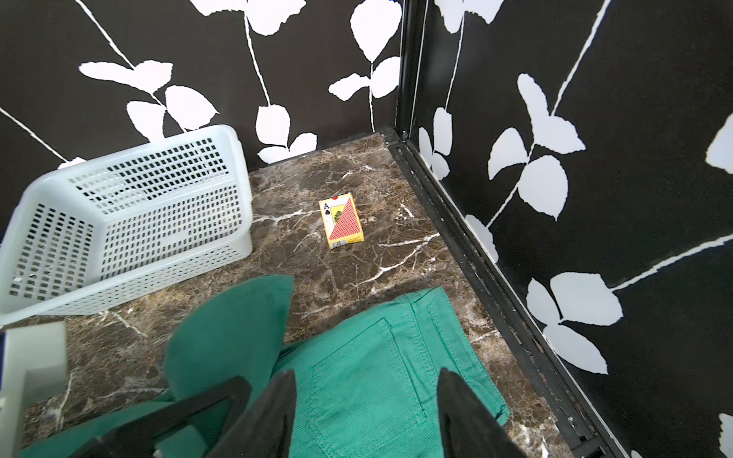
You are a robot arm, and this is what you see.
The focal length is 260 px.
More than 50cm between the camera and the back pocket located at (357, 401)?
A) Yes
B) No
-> B
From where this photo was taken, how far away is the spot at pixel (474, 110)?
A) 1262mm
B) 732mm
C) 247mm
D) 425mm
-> D
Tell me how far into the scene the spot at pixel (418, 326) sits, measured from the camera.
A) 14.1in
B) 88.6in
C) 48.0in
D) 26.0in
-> A
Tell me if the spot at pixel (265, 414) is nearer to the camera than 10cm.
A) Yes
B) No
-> A
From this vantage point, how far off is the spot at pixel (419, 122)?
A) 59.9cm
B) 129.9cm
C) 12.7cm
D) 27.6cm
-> A
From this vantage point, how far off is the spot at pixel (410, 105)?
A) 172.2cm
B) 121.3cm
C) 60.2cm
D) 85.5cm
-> C
